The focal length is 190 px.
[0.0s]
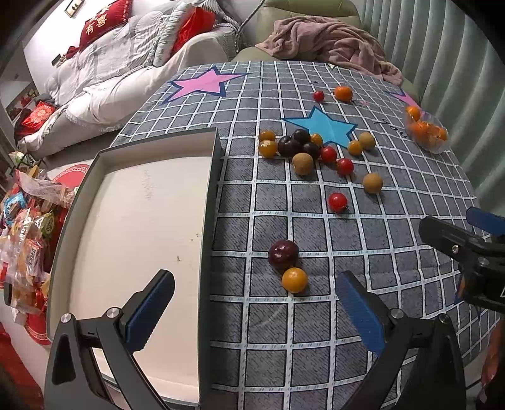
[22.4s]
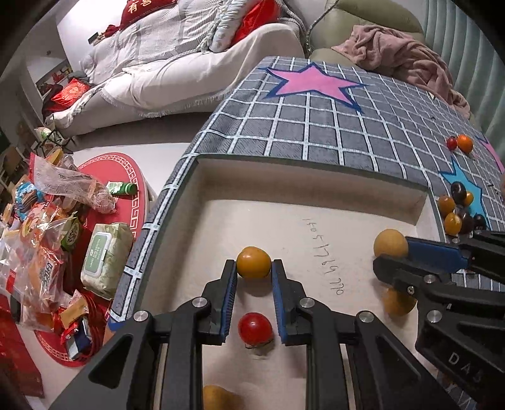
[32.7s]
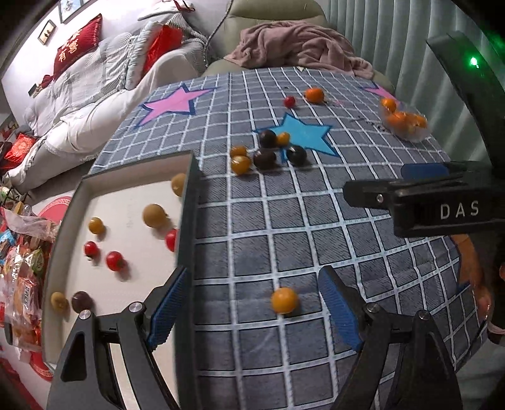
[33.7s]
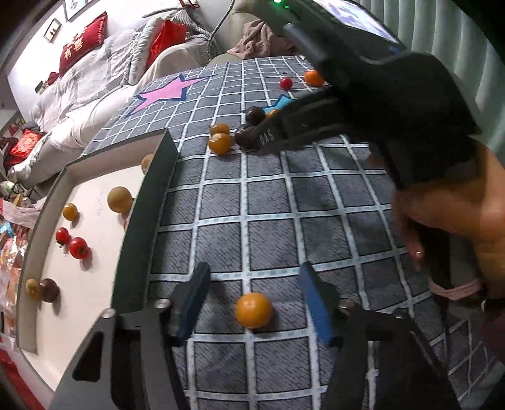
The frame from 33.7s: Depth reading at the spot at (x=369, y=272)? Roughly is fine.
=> 12 cm or so.
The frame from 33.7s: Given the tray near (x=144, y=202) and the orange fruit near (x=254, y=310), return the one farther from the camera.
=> The tray lies farther out.
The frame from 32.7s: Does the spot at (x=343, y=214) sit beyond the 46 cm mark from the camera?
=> no
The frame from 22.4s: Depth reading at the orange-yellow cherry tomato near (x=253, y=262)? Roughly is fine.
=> 11 cm.
